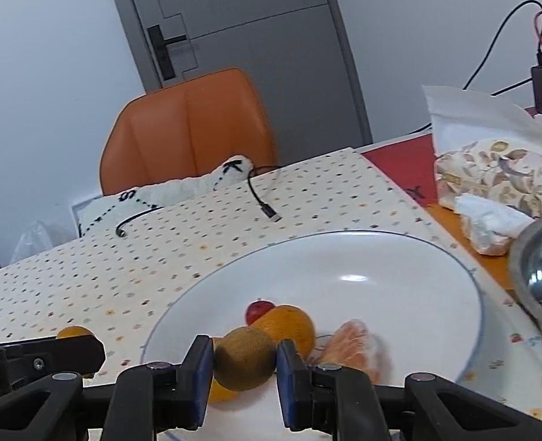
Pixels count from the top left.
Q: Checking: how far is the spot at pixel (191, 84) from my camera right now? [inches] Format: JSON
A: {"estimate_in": 41.3}
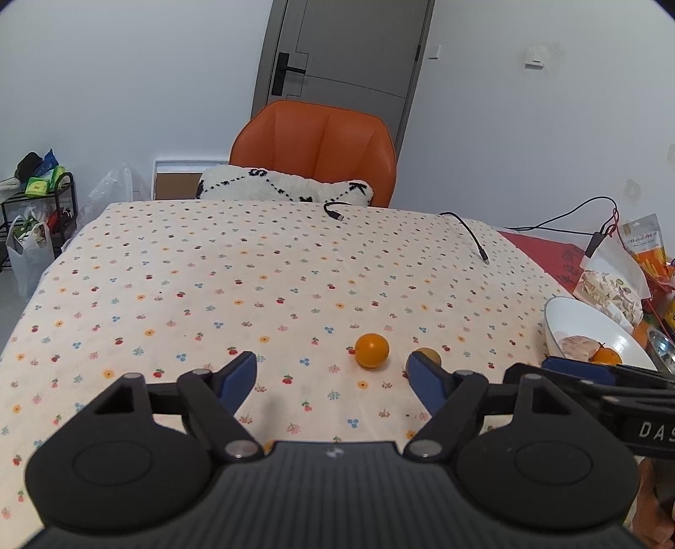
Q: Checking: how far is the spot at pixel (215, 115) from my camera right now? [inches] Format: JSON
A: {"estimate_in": 52.6}
